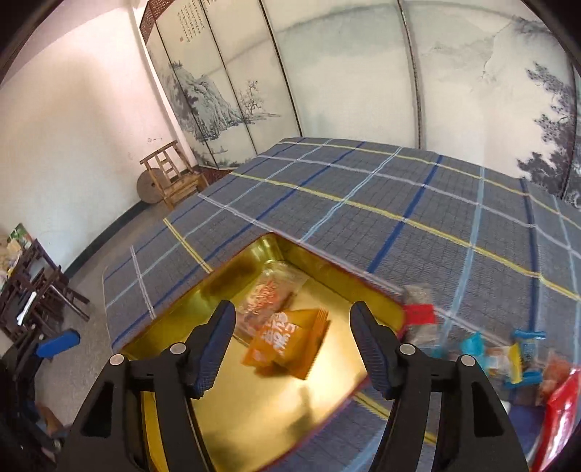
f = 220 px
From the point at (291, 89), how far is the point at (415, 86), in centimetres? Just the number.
47.6
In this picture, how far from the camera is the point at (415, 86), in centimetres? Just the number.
42.0
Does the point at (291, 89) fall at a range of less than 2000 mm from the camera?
yep
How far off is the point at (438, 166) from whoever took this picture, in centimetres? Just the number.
35.8
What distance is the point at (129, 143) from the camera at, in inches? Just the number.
79.5
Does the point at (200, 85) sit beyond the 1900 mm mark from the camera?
nope
